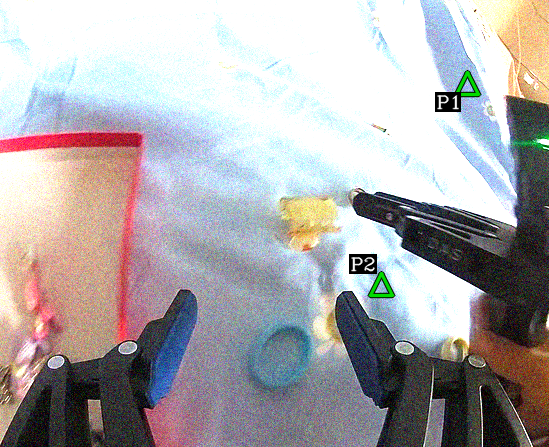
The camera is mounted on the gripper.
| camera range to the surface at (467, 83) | 0.42 meters. |
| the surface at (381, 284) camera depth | 0.19 meters. |
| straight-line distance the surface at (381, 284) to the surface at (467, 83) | 0.56 meters. |
